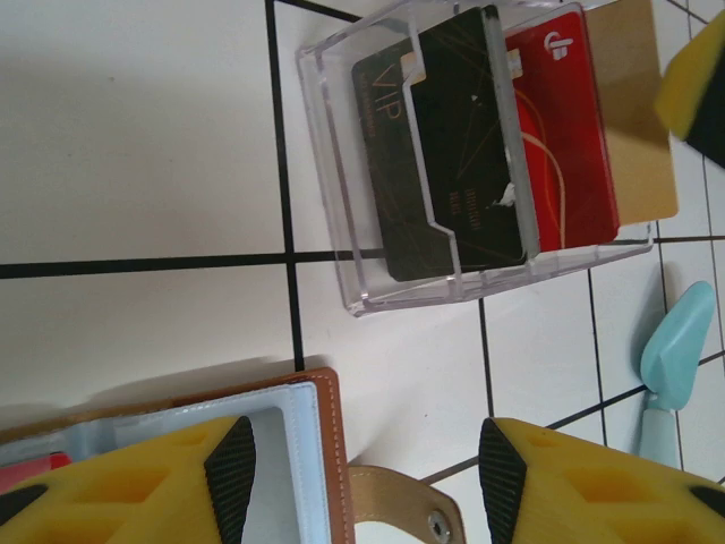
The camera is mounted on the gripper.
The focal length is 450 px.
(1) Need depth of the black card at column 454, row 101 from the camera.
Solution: approximately 0.152 meters
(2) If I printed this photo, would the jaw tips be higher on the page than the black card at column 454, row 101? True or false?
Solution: false
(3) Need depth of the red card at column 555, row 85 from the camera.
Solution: approximately 0.167 meters
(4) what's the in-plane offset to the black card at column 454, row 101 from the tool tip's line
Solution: 0.030 meters right, then 0.058 meters up
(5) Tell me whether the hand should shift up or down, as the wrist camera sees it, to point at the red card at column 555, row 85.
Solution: up
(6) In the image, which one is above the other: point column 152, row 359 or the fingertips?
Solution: point column 152, row 359
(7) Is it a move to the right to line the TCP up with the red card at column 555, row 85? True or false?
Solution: true
